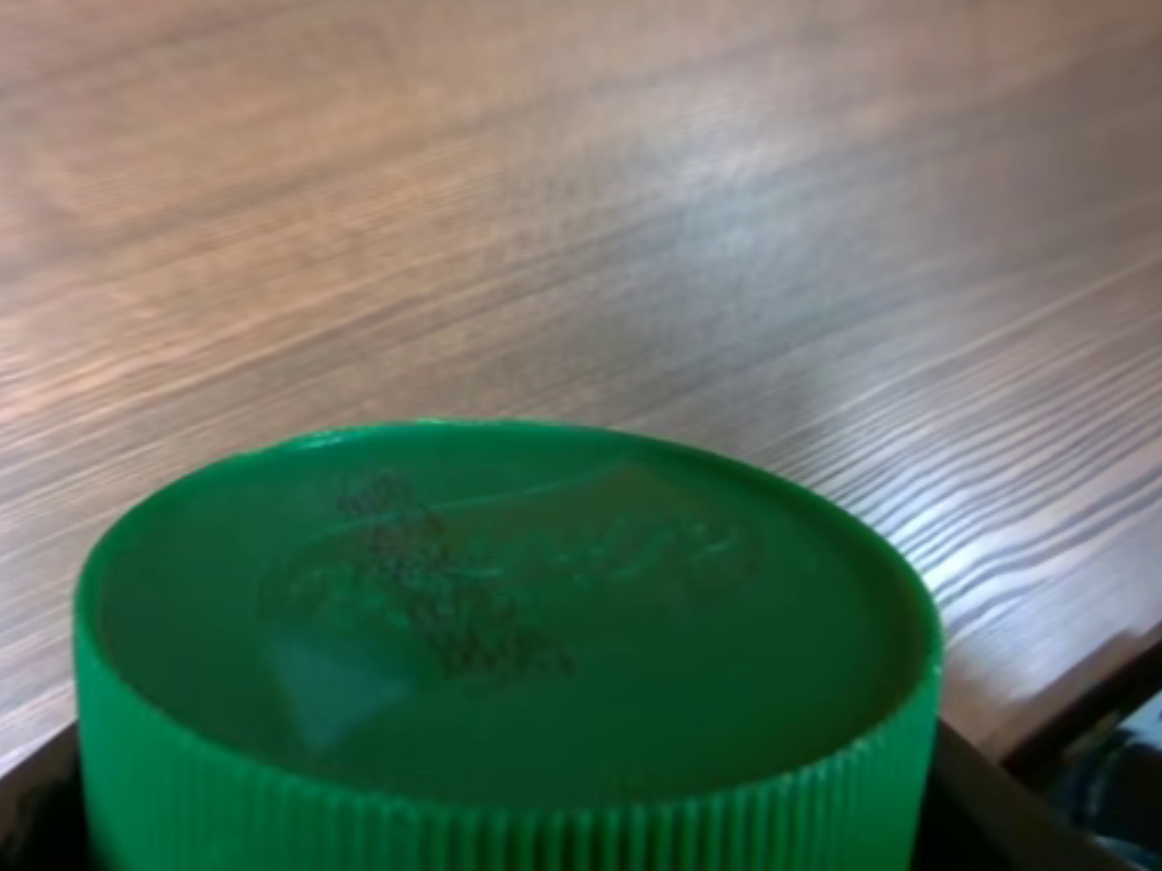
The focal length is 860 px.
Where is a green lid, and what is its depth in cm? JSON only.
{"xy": [493, 644], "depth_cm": 7.0}
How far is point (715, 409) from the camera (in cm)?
38.7
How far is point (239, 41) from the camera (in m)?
0.304
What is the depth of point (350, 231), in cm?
32.2
